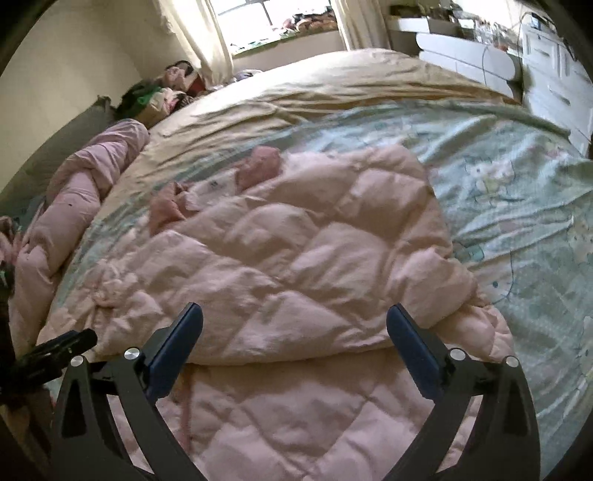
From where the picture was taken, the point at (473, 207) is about 19.2 cm away.
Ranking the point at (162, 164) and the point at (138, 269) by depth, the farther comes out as the point at (162, 164).
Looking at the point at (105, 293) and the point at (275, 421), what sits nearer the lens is the point at (275, 421).
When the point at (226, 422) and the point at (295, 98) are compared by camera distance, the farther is the point at (295, 98).
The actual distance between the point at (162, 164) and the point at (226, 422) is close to 73.9 cm.
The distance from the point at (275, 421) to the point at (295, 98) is 68.5 cm.
